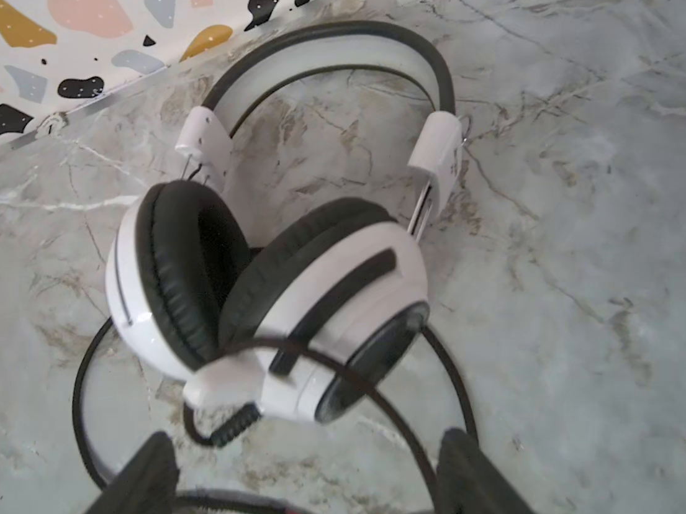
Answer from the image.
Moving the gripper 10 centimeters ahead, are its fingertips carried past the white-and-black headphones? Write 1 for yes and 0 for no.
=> 1
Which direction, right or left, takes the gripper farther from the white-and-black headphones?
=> Left.
